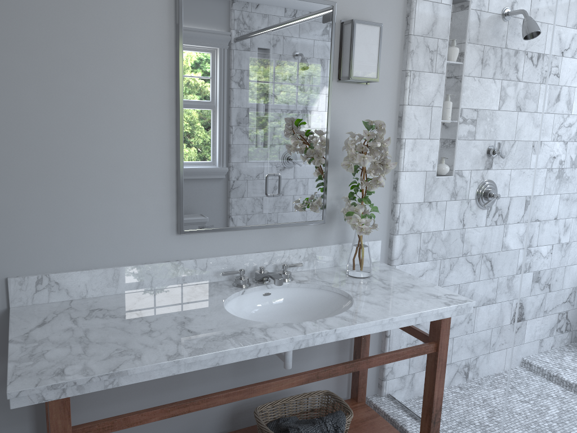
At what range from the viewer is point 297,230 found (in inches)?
91.0

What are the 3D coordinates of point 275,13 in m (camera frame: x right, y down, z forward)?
(-0.05, -0.83, 2.04)

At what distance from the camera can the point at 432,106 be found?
5.44 metres

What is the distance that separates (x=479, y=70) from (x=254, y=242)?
4.17m

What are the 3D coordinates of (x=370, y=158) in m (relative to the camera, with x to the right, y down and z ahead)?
(0.33, -0.23, 2.00)

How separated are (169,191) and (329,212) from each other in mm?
776

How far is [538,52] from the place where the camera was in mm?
5220

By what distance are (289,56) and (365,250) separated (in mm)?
910

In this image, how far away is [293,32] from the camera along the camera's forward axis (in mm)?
2092

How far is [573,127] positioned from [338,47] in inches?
148

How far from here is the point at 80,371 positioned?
136cm

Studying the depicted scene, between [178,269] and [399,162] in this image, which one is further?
[399,162]

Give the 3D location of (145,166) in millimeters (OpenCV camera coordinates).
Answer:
(-555, -195, 1933)

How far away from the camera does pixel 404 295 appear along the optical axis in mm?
2064

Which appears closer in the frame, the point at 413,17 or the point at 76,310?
the point at 76,310

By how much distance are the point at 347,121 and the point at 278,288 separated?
0.84 metres

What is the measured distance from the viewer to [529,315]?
4.47 meters

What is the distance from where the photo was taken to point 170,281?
205 cm

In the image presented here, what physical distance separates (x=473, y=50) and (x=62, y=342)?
5.24 m

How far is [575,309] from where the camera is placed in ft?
14.9

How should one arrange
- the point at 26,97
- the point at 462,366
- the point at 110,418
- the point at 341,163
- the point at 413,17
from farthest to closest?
1. the point at 462,366
2. the point at 413,17
3. the point at 341,163
4. the point at 26,97
5. the point at 110,418

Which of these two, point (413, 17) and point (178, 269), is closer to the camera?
point (178, 269)

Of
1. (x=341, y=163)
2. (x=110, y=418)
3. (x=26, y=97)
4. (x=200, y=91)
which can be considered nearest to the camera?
(x=110, y=418)
